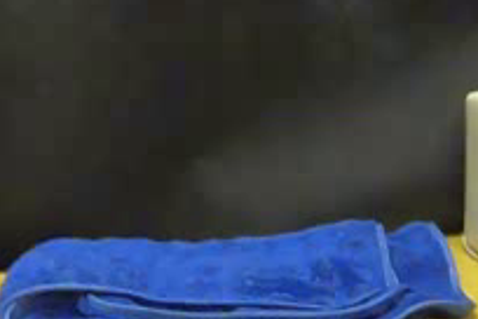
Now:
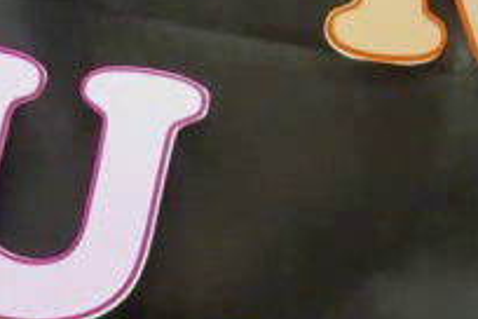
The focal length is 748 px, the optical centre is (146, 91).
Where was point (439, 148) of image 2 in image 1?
[223, 13]
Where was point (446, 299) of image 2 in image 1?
[276, 171]
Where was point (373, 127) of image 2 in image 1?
[147, 5]
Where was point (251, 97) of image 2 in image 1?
[16, 1]
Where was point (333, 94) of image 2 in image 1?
out of view
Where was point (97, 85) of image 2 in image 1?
out of view
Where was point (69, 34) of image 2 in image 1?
out of view
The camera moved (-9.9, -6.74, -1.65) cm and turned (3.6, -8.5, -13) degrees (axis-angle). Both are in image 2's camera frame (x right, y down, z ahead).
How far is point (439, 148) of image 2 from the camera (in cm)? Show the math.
Match in image 1: (223, 13)
Lens distortion: too large to triangulate
Estimated depth ~ 65.3 cm
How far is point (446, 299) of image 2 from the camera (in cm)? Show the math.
Match in image 1: (276, 171)
Lens distortion: too large to triangulate
Estimated depth ~ 64.9 cm
